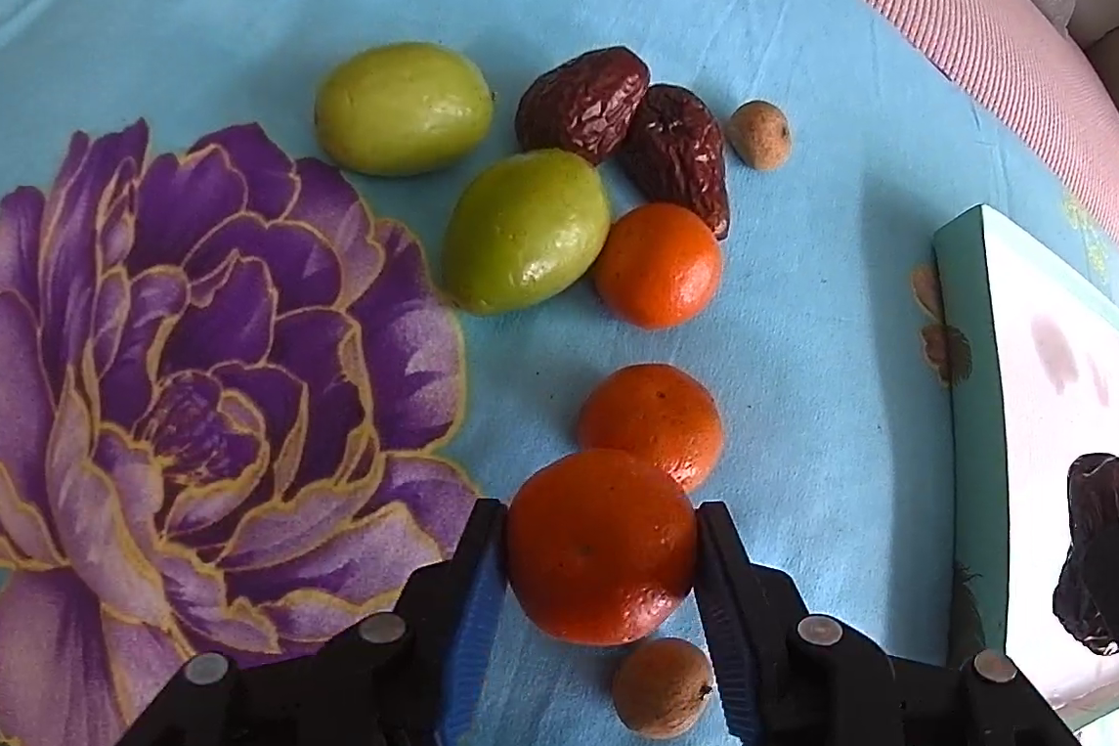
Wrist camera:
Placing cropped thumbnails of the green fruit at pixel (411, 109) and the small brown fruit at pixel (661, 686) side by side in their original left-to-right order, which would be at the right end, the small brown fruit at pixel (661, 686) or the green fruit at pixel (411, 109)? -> the small brown fruit
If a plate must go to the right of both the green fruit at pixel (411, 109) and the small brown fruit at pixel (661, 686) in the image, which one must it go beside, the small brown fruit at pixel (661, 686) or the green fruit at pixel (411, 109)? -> the small brown fruit
